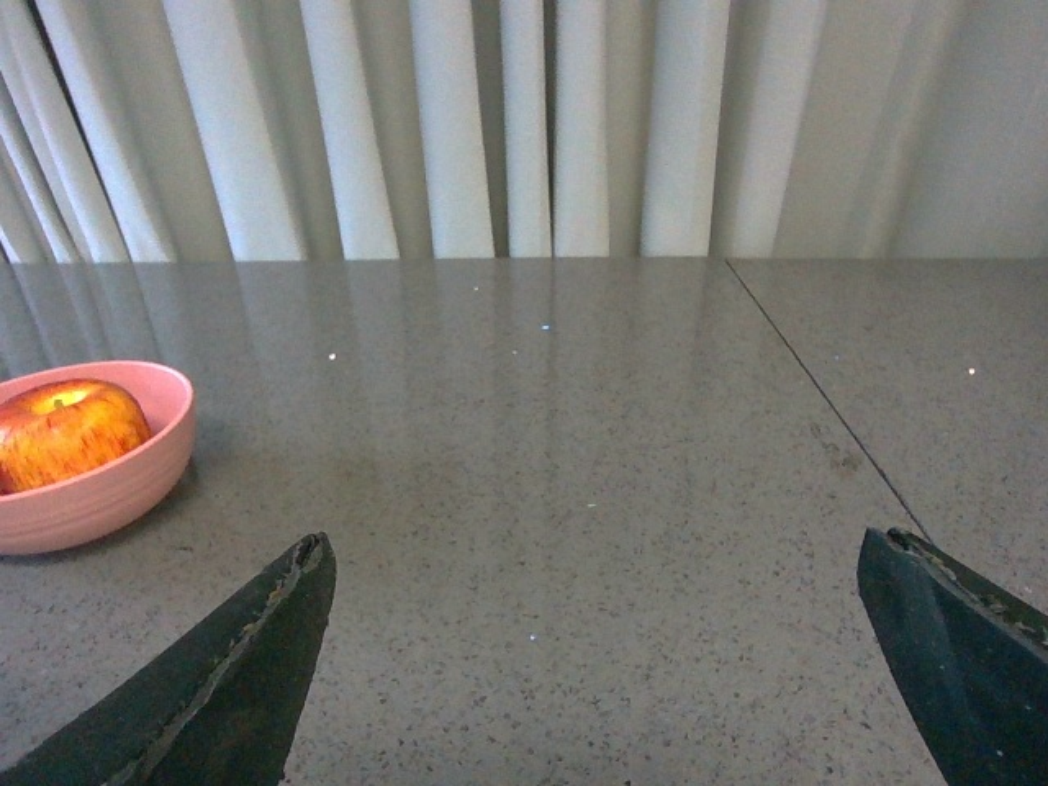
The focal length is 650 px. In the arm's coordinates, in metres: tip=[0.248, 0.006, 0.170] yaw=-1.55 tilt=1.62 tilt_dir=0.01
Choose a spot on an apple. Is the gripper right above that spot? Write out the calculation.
Apple: at (66, 429)
Spot straight below the gripper: below the picture
Offset right in the picture ≈ -0.231 m
Offset up in the picture ≈ 0.191 m
Picture right, in the arm's axes = (cos(yaw), sin(yaw)) = (cos(-1.55), sin(-1.55)) = (0.021, -1.000)
Picture up, in the arm's axes = (-sin(yaw), cos(yaw)) = (1.000, 0.021)
Move = offset right · picture right + offset up · picture up = -0.231 · (0.021, -1.000) + 0.191 · (1.000, 0.021) = (0.186, 0.235) m
Goal = tip + move = (0.248, 0.006) + (0.186, 0.235) = (0.434, 0.241) m
Length of the move = √(0.186² + 0.235²) = 0.300 m
Lined up (within 0.02 m)? 0.300 ≥ 0.02, so no
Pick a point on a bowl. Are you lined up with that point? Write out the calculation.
Bowl: at (99, 493)
Spot straight below the gripper: below the picture
Offset right in the picture ≈ -0.200 m
Offset up in the picture ≈ 0.156 m
Picture right, in the arm's axes = (cos(yaw), sin(yaw)) = (cos(-1.55), sin(-1.55)) = (0.021, -1.000)
Picture up, in the arm's axes = (-sin(yaw), cos(yaw)) = (1.000, 0.021)
Move = offset right · picture right + offset up · picture up = -0.200 · (0.021, -1.000) + 0.156 · (1.000, 0.021) = (0.152, 0.203) m
Goal = tip + move = (0.248, 0.006) + (0.152, 0.203) = (0.400, 0.209) m
Length of the move = √(0.152² + 0.203²) = 0.254 m
Lined up (within 0.02 m)? 0.254 ≥ 0.02, so no
